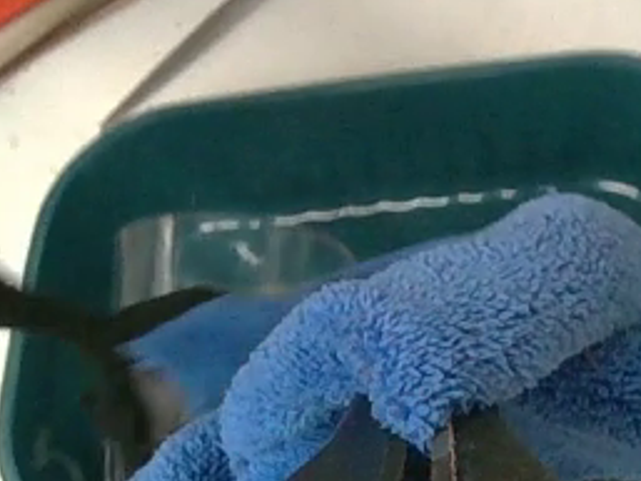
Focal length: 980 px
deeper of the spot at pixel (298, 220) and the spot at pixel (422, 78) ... the spot at pixel (298, 220)
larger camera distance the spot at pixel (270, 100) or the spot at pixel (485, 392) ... the spot at pixel (270, 100)
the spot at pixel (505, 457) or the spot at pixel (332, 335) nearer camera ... the spot at pixel (505, 457)
